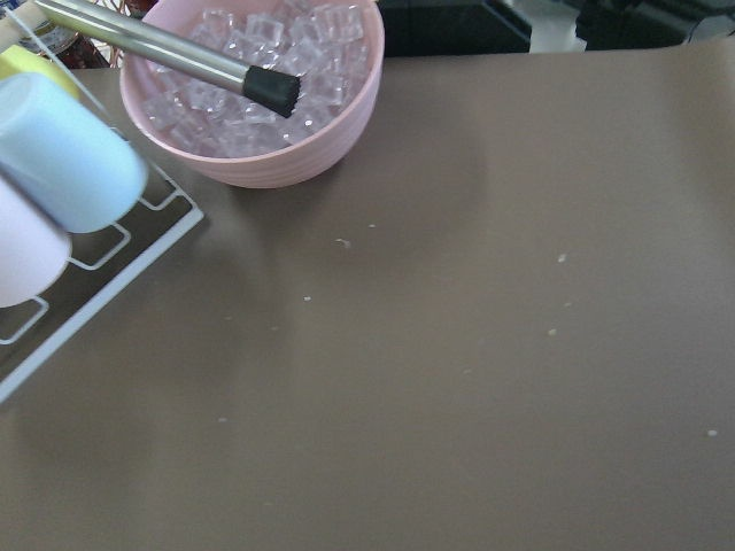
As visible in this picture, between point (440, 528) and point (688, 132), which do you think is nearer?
point (440, 528)

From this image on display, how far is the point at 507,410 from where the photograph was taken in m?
0.364

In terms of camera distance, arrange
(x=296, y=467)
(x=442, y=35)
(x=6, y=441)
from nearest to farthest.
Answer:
(x=296, y=467), (x=6, y=441), (x=442, y=35)

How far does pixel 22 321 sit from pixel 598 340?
446 millimetres

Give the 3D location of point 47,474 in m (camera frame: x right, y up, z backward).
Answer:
(-0.235, -0.144, -0.390)

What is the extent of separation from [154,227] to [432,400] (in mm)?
269

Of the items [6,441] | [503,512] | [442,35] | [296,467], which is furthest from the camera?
[442,35]

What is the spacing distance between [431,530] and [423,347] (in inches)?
4.76

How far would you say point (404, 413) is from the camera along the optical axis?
372mm

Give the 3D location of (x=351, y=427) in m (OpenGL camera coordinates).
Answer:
(-0.011, -0.104, -0.373)

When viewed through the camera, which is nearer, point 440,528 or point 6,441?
point 440,528

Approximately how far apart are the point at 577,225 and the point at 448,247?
0.099 metres

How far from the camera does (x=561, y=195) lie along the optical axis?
418mm

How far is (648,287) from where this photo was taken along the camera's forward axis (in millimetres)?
383

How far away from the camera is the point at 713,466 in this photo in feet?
1.100

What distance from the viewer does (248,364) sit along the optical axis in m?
0.400

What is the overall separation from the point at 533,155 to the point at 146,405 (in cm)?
36.0

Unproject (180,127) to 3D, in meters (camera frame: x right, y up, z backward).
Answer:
(-0.145, 0.117, -0.413)

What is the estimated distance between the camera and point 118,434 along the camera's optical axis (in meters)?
0.394

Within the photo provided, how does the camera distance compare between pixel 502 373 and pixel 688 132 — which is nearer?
pixel 502 373

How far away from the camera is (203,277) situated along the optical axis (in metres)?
0.433

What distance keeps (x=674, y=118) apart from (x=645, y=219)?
3.85 inches

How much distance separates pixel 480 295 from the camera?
0.397 meters
